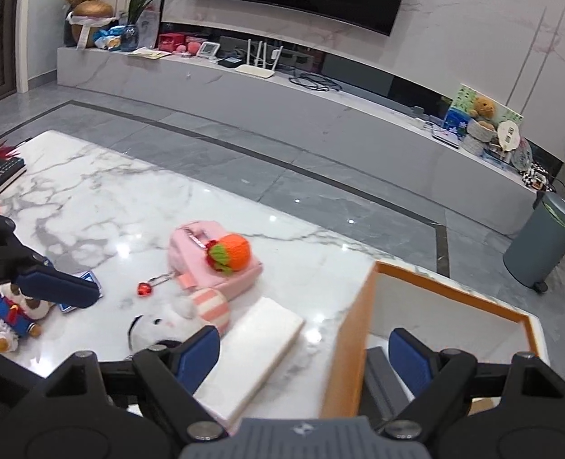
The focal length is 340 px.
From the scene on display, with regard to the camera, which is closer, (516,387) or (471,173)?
(516,387)

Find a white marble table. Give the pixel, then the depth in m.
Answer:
[99, 191], 0.518 m

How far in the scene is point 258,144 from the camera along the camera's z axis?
5.430ft

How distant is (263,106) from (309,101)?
0.791 ft

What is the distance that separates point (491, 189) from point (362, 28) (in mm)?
1033

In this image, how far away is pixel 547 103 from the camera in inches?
49.98

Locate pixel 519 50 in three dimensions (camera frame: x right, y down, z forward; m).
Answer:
(1.150, -0.928, 1.201)

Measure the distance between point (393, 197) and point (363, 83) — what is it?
26.15 inches

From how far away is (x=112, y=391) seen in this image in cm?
8.4

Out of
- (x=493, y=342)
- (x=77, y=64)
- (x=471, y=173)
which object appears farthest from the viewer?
(x=77, y=64)

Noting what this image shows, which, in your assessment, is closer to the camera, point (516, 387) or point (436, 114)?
point (516, 387)

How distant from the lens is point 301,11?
1440 millimetres

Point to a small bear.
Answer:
(9, 314)

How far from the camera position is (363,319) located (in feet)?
0.94

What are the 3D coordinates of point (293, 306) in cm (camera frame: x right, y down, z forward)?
(1.4, 9.6, 41.7)

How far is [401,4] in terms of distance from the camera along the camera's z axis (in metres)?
1.32

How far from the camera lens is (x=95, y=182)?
53.5 centimetres

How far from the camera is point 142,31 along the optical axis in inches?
71.13

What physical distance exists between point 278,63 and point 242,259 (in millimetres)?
1619
